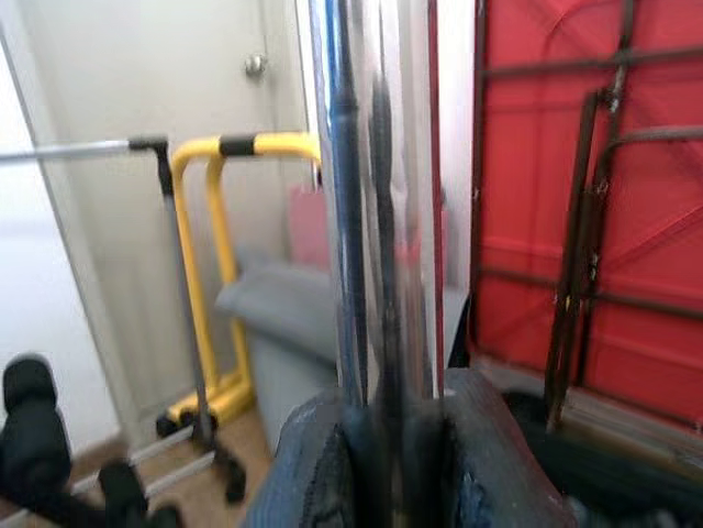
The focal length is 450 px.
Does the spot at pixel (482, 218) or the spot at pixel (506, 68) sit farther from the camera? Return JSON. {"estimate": "spot at pixel (482, 218)"}
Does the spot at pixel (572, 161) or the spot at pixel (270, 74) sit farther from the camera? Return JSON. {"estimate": "spot at pixel (270, 74)"}
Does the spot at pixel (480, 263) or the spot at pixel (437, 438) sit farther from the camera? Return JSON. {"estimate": "spot at pixel (480, 263)"}
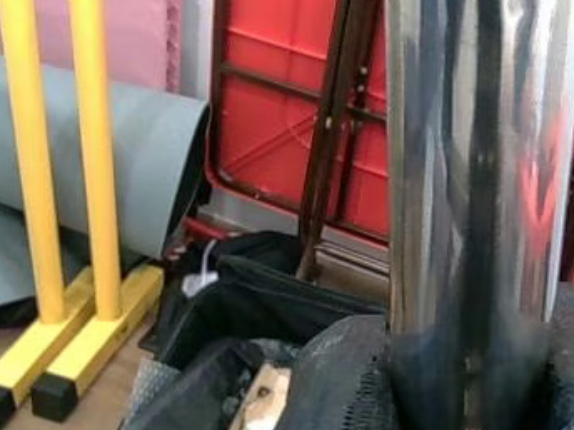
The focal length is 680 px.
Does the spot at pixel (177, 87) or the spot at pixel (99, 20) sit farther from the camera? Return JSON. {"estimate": "spot at pixel (177, 87)"}
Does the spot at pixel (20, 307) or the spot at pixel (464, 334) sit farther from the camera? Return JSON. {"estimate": "spot at pixel (20, 307)"}
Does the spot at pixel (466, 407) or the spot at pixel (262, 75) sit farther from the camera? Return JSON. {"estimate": "spot at pixel (262, 75)"}
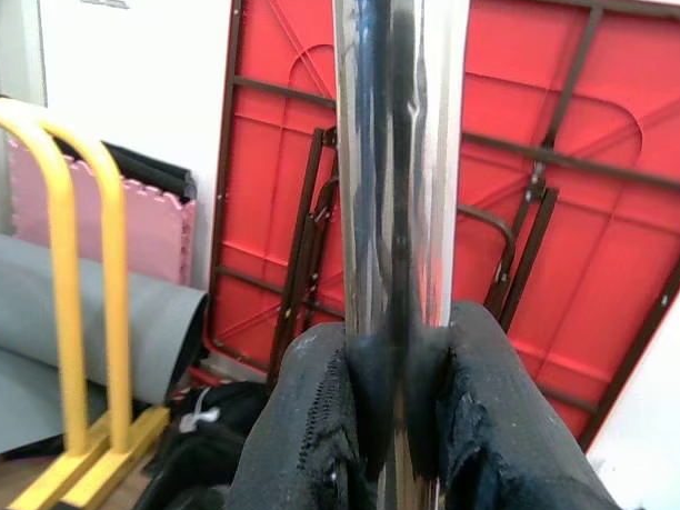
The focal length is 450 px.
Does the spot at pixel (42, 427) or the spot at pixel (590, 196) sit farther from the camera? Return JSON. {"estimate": "spot at pixel (42, 427)"}
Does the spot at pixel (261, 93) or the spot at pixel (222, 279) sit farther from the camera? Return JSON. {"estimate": "spot at pixel (222, 279)"}
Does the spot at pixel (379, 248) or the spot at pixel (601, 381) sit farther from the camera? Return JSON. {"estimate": "spot at pixel (601, 381)"}
